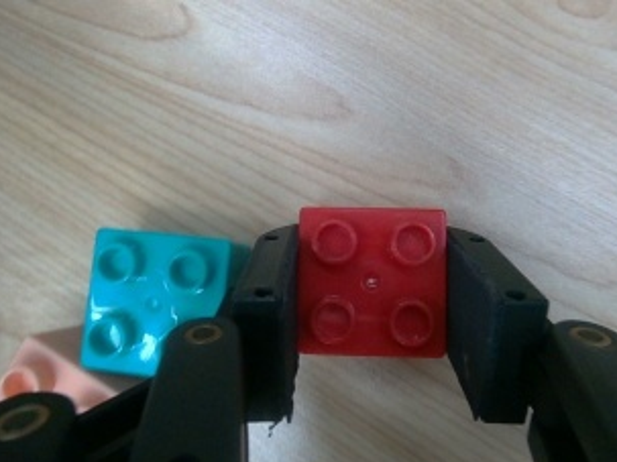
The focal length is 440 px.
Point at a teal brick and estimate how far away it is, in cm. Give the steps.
Position in the image: (157, 300)
Edges: (89, 296), (216, 312)
Apparent span = √((216 - 89)² + (312 - 296)²) = 128 px
Real span ≈ 2.9 cm
Depth = focal length × real span / apparent span = 440 × 2.9 / 128 = 10.0 cm
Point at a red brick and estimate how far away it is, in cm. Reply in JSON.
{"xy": [373, 281], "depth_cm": 8.8}
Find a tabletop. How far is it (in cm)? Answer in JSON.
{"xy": [554, 123], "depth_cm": 11.2}
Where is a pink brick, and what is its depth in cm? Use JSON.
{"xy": [37, 379], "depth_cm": 9.6}
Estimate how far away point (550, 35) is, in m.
0.114
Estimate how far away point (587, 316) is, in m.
0.109
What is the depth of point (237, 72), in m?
0.120
